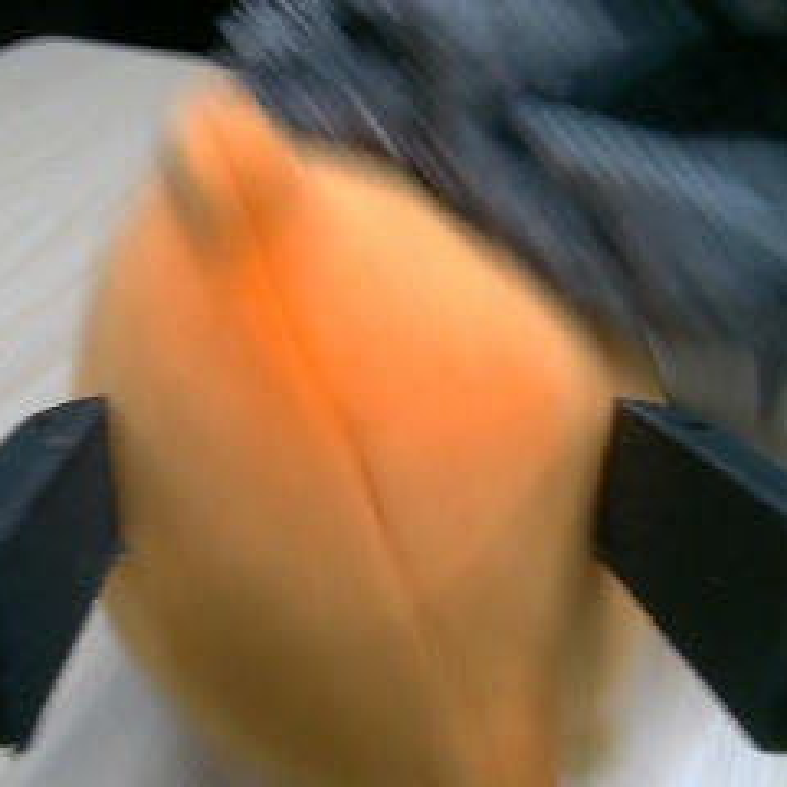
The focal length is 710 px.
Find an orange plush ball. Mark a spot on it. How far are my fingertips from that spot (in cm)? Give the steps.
Where the fingertips would meet: pixel (355, 441), depth ≈ 11.4 cm
Orange plush ball: pixel (339, 493), depth ≈ 8.1 cm
Forward = object depth − fingertip depth = 8.1 − 11.4 = -3.3 cm
Right of the fingertips ≈ -0.5 cm
Down from the fingertips ≈ 0.4 cm
Straight-line distance = √(forward² + right² + down²) = √((-3.3)² + (-0.5)² + 0.4²) = 3.4 cm
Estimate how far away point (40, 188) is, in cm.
36.9
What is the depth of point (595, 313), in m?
0.112
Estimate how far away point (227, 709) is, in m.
0.091
